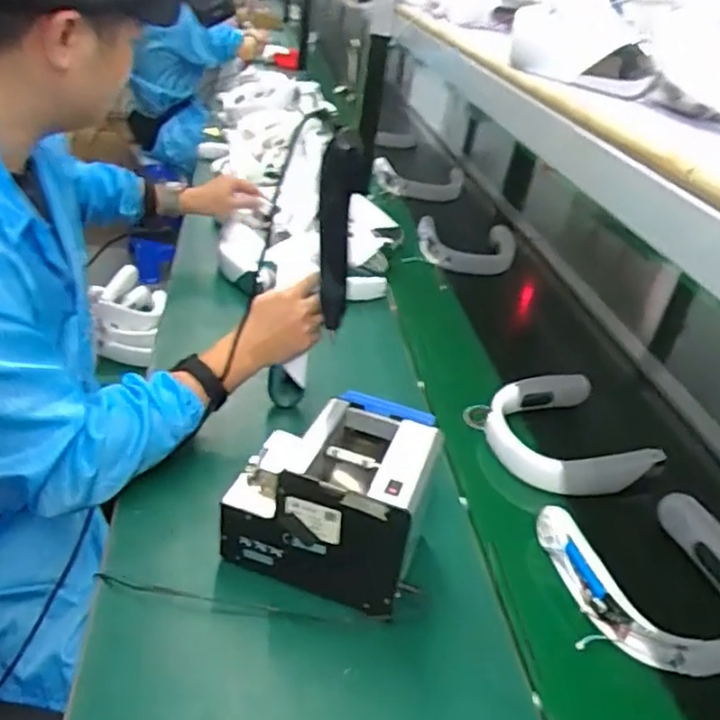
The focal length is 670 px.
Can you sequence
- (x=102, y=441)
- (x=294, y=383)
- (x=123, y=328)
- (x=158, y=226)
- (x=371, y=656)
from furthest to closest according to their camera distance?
(x=123, y=328) → (x=158, y=226) → (x=294, y=383) → (x=102, y=441) → (x=371, y=656)

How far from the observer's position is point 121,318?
1.44 meters

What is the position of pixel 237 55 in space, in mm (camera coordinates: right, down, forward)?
(-436, -1086, 2400)

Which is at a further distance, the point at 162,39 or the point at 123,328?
the point at 162,39

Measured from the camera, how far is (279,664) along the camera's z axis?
601 millimetres

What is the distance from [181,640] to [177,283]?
72.0 cm

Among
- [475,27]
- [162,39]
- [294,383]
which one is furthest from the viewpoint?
[162,39]

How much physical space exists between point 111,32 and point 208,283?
55.2cm

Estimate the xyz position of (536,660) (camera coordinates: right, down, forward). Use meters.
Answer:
(0.176, 0.300, 0.672)

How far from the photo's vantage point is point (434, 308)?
1.32 m

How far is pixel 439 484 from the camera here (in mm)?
799

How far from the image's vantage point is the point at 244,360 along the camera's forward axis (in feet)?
2.65

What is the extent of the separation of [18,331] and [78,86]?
0.855 feet

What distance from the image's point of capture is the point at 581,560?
0.72 metres

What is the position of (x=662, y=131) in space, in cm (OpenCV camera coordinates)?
(26.5, -20.0, 58.9)

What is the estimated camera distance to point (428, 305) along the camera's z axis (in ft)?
4.34

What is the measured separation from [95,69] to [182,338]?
51.9 centimetres

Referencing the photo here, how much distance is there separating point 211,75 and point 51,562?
2.28 m

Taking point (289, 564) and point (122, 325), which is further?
point (122, 325)

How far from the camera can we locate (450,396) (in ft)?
3.96

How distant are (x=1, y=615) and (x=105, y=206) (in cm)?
66.8

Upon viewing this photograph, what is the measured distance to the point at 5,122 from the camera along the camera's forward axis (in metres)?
0.71

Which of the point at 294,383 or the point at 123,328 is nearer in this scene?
the point at 294,383
